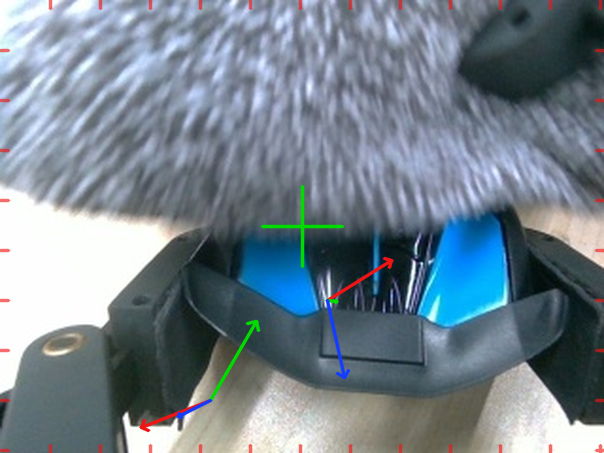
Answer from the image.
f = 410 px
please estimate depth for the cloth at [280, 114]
53 mm
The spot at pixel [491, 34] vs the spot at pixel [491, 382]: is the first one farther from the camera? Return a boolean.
false
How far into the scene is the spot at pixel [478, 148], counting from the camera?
65 mm
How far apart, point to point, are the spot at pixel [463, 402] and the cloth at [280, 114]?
81 mm
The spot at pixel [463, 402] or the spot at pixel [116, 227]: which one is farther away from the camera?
the spot at pixel [116, 227]
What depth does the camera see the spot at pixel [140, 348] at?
63 mm
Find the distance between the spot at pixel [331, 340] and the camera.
58 mm
